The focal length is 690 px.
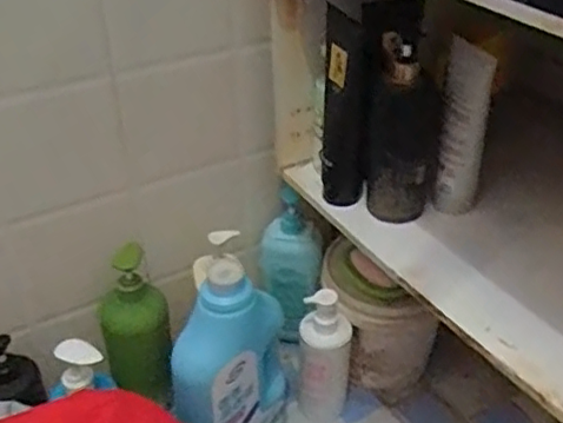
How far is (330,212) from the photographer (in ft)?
2.700

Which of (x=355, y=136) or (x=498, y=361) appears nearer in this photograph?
(x=498, y=361)

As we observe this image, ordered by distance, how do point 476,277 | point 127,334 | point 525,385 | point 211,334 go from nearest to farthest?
point 525,385 → point 476,277 → point 211,334 → point 127,334

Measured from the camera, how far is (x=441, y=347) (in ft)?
3.243

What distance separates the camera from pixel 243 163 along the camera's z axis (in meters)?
0.945

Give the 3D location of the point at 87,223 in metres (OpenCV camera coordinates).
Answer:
(-0.237, 0.014, 0.863)

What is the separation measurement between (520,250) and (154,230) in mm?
460

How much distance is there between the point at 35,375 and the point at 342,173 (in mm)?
431

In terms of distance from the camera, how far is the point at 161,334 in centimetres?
89.2

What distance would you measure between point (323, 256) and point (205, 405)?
275mm

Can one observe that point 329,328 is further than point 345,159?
Yes

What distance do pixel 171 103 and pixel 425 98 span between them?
0.312m

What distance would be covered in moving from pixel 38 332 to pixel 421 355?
0.517 meters

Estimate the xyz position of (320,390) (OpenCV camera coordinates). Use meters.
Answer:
(0.052, 0.236, 0.918)

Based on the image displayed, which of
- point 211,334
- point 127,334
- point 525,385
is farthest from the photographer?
point 127,334

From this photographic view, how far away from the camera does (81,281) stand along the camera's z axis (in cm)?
90.2

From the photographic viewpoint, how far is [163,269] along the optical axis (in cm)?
96.0

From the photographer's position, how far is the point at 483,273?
0.702m

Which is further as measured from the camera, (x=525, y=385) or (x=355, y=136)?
(x=355, y=136)

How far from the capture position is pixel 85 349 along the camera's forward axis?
805 mm

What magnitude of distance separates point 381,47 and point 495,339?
336 millimetres

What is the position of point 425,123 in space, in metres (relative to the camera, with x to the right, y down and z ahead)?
(0.156, -0.095, 0.740)

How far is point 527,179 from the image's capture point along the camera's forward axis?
83.4 cm
